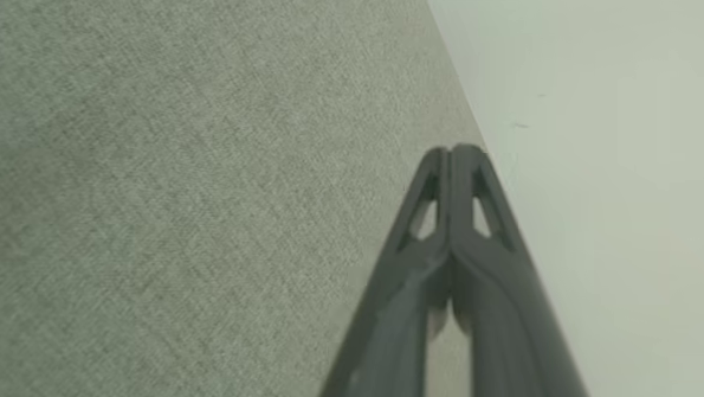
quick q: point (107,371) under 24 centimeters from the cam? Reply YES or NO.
YES
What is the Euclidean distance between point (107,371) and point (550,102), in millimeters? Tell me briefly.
distance from point (107,371) to point (550,102) is roughly 567 millimeters
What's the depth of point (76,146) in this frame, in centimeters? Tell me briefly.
From where the picture was taken, point (76,146) is about 16.8 centimeters away.
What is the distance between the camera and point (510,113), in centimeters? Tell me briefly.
Along the camera's viewing axis, point (510,113) is 64.7 centimeters out.
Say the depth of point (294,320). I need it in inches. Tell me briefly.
Along the camera's viewing axis, point (294,320) is 9.0 inches out.
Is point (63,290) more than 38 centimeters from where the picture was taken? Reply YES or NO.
NO
